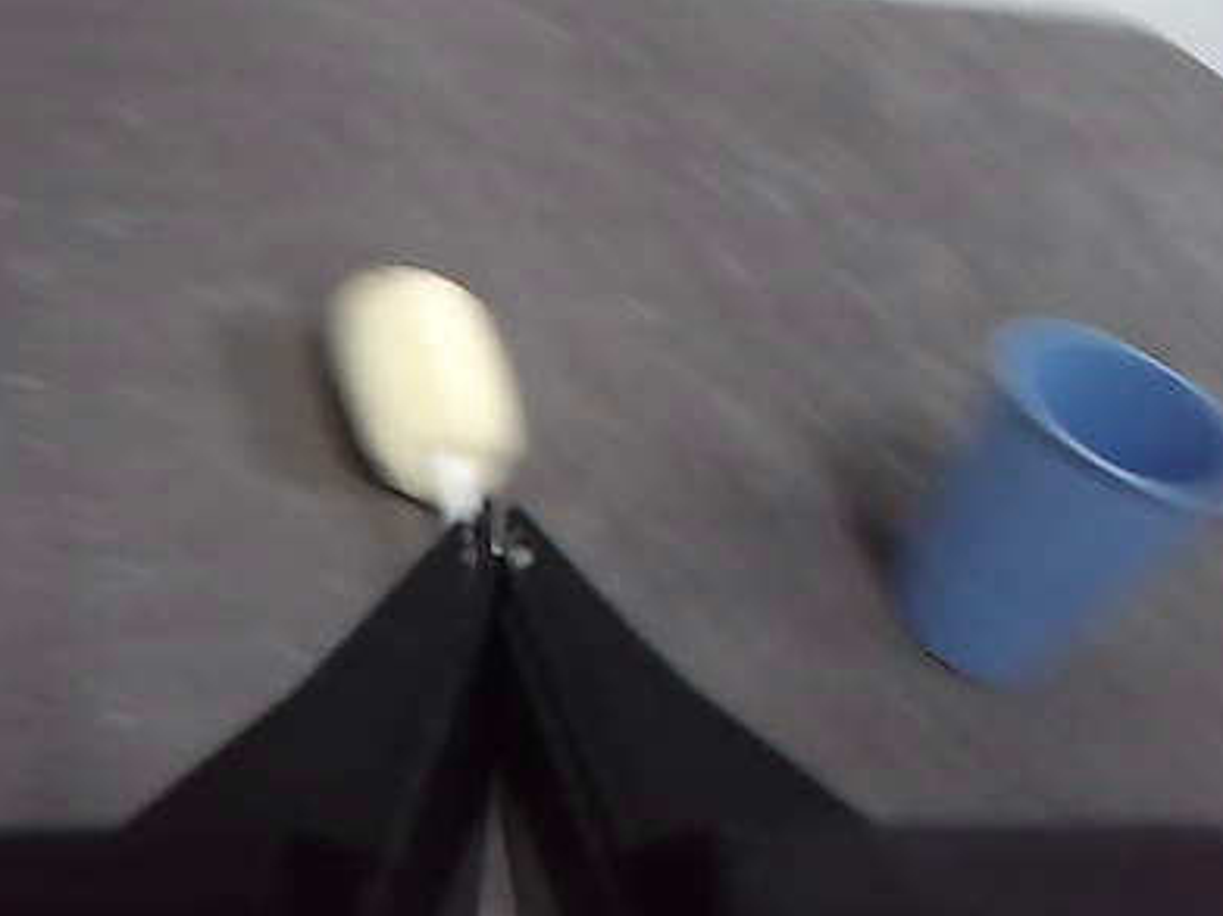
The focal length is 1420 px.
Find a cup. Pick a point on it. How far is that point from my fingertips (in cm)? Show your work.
Where the fingertips would meet: at (492, 557), depth: about 13.3 cm
Cup: at (1080, 498), depth: about 42.4 cm
Ahead = object depth - fingertip depth = 42.4 - 13.3 = 29.1 cm
Right of the fingertips: about 17.5 cm
Down from the fingertips: about 4.1 cm
Total distance = sqrt(ahead^2 + right^2 + down^2) = sqrt(29.1^2 + 17.5^2 + 4.1^2) = 34.2 cm
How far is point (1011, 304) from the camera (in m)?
0.702
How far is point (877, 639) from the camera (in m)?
0.487
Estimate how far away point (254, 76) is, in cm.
66.2
